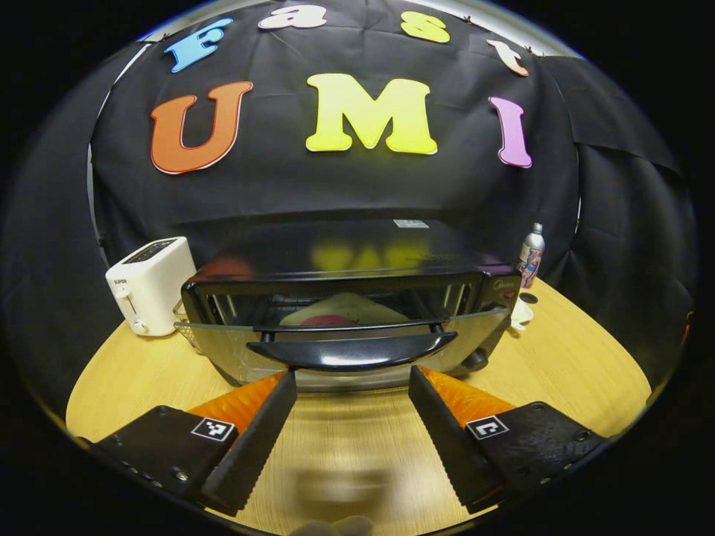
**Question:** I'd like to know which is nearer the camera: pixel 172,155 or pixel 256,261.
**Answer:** pixel 256,261

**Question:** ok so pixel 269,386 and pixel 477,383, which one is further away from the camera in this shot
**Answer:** pixel 477,383

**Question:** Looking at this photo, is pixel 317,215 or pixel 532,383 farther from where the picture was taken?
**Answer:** pixel 317,215

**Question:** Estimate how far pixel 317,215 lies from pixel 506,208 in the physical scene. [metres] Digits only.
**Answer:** 0.544

